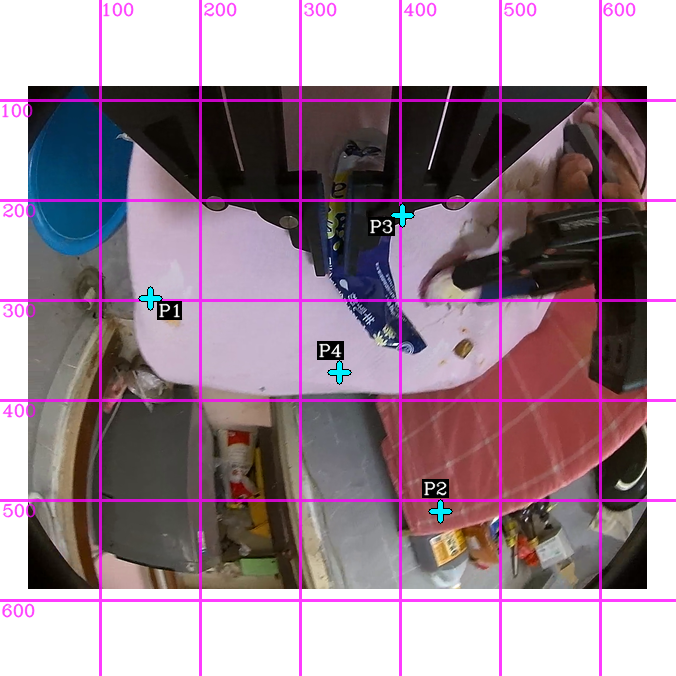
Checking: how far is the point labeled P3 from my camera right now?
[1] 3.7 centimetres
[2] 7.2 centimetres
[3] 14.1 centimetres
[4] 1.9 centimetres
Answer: 2
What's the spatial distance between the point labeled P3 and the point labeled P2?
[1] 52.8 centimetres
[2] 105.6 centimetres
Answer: 1
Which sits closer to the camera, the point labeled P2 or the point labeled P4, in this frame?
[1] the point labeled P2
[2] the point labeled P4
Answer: 2
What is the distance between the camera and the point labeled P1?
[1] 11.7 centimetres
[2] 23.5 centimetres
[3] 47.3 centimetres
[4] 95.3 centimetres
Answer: 1
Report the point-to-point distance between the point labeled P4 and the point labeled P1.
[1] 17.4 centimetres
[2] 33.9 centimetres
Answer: 1
